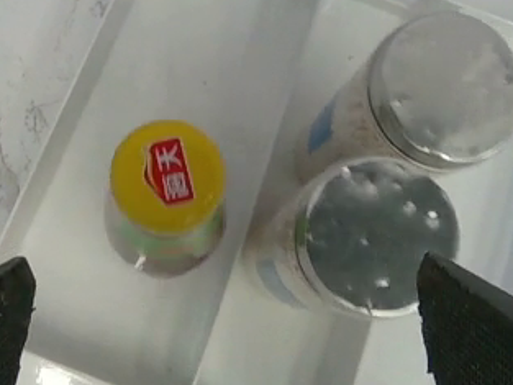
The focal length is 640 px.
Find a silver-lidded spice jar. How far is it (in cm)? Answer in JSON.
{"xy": [436, 99], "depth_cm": 23.0}
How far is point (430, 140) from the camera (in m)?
0.228
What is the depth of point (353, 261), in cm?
22.1
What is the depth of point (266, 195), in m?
0.373
